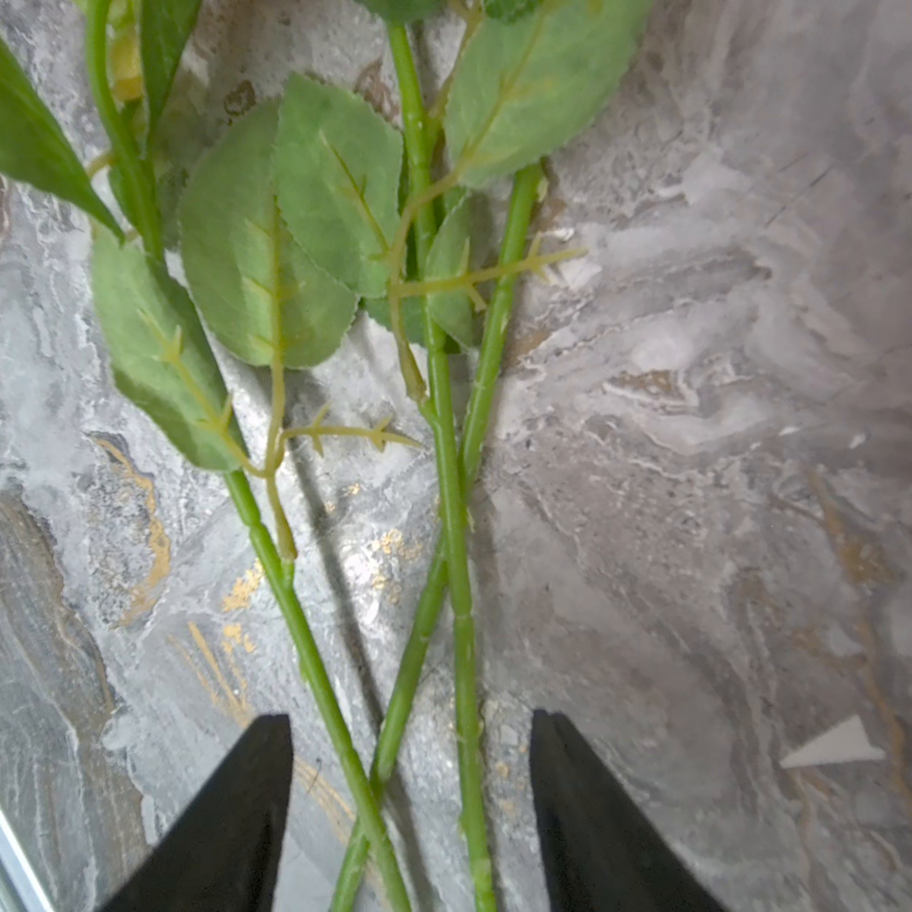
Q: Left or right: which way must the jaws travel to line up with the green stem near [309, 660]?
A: Left, no doubt.
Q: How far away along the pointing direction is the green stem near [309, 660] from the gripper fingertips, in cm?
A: About 2.4 cm.
